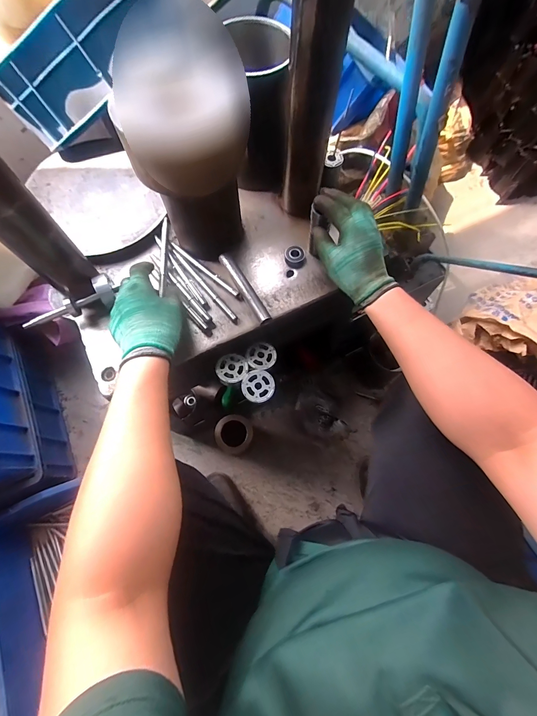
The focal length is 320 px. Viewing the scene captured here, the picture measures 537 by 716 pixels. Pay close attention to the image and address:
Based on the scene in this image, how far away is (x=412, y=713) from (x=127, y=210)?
26.83 inches

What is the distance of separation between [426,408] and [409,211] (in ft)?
1.232

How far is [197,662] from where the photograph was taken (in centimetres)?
33.6

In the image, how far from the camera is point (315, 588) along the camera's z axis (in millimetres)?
332

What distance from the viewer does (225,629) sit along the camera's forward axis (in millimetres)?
365

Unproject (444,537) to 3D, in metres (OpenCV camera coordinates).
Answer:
(0.232, 0.236, 0.420)

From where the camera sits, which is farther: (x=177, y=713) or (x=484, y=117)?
(x=484, y=117)

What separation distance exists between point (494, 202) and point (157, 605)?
1501 mm

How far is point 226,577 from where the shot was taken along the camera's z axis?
0.395 metres

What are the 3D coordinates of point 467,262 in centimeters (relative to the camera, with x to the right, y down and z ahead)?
(31.8, -15.2, 50.8)

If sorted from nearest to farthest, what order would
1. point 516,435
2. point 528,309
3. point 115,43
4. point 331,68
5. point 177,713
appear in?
1. point 177,713
2. point 516,435
3. point 331,68
4. point 115,43
5. point 528,309

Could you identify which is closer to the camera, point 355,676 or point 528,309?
point 355,676

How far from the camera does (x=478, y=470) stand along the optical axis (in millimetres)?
385

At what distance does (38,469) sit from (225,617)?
22.05 inches

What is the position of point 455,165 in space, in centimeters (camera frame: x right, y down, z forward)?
(66.4, -68.1, 113.0)

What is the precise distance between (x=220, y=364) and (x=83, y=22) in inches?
21.64

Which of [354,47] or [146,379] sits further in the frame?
[354,47]

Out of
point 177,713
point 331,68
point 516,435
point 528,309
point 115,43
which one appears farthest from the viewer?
point 528,309

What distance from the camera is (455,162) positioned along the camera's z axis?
1.124 meters

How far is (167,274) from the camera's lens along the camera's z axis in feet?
1.674

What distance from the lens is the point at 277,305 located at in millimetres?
513

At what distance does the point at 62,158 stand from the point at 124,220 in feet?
0.657

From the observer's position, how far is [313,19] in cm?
32.7
